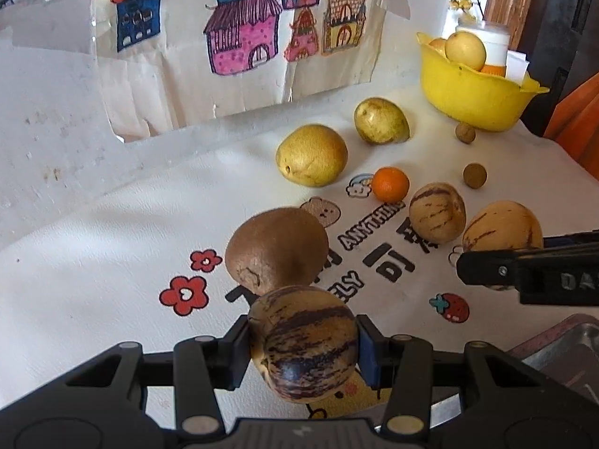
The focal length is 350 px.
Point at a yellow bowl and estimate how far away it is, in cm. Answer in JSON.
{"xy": [491, 102], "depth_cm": 40.2}
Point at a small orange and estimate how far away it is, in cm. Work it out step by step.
Location: (389, 186)
Edge pixels: (372, 179), (408, 191)
Span in the image = sqrt((408 - 372)^2 + (191 - 179)^2) = 38 px
Actual span ≈ 3.3 cm
Depth = focal length * actual span / span in the image = 350 * 3.3 / 38 = 30.4 cm
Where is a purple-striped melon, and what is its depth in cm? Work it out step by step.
Location: (303, 330)
Edge pixels: (251, 347), (357, 340)
Span in the image = sqrt((357 - 251)^2 + (347 - 340)^2) = 106 px
Actual span ≈ 3.9 cm
Depth = focal length * actual span / span in the image = 350 * 3.9 / 106 = 12.9 cm
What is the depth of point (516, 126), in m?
0.51
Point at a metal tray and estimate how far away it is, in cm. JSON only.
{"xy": [578, 351], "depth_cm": 20.1}
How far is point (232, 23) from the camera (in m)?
0.26
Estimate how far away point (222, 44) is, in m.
0.26
